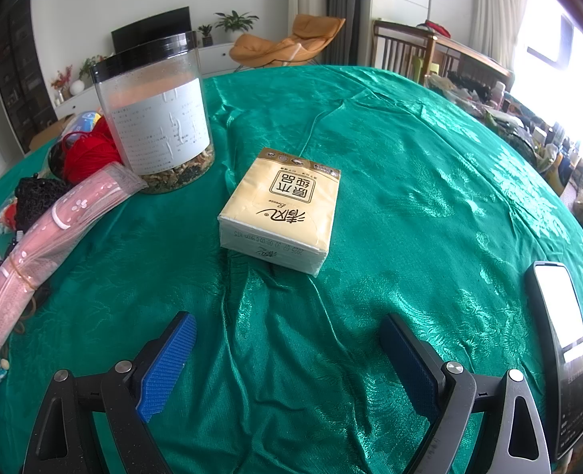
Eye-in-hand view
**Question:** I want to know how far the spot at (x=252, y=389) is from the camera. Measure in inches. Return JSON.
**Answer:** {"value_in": 3.7}

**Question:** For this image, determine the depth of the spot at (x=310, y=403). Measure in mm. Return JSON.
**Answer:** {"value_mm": 88}

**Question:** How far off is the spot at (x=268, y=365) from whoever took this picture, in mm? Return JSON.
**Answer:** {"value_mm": 101}

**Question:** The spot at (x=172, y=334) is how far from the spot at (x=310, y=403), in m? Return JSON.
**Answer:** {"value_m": 0.065}

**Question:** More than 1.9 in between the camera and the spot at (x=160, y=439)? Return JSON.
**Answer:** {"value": true}

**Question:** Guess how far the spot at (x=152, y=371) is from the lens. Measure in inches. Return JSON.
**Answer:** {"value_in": 2.6}

